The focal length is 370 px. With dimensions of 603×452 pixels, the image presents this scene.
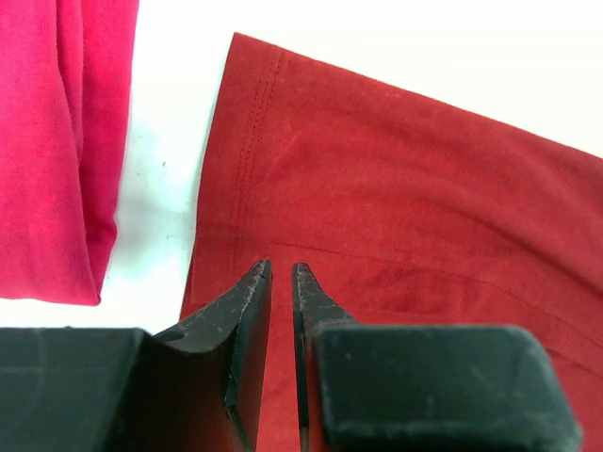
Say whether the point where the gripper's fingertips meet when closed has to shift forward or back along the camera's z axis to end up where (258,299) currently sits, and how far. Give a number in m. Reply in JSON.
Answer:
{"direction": "back", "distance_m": 0.039}

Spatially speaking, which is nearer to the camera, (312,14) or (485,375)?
(485,375)

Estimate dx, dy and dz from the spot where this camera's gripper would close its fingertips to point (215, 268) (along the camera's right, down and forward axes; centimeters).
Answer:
(-3.7, 0.4, 5.0)

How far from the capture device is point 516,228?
8.64 inches

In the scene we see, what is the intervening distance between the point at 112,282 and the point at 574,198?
0.270 m

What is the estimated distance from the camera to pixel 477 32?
0.195m

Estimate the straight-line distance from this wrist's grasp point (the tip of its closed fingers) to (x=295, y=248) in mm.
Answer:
54

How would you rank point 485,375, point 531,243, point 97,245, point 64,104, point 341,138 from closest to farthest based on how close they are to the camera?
point 485,375 → point 64,104 → point 97,245 → point 341,138 → point 531,243

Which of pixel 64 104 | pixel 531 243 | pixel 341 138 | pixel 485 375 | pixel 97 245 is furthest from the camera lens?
pixel 531 243

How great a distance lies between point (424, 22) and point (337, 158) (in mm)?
83

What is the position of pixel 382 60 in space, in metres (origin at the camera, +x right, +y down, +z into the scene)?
(0.046, -0.088, 0.191)

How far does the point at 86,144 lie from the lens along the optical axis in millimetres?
159

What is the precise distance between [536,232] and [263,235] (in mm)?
165

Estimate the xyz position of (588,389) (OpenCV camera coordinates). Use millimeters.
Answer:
(202, 110, 252)

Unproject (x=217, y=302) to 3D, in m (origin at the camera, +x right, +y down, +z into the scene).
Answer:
(-0.021, 0.020, 0.099)

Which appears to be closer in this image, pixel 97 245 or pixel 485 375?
pixel 485 375

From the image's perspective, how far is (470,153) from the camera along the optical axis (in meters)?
0.206

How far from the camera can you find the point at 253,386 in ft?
0.337

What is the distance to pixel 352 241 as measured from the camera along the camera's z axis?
0.207 meters

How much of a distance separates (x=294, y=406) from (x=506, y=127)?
0.203 meters

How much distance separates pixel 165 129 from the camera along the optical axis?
0.598ft

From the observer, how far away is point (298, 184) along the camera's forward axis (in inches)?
7.74

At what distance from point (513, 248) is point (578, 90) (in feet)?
0.316

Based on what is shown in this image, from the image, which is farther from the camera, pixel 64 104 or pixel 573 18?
pixel 573 18

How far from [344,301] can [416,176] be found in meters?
0.081

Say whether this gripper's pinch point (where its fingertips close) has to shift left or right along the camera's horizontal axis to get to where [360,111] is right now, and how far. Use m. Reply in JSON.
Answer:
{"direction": "right", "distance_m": 0.040}

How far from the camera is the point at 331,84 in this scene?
18.9 centimetres
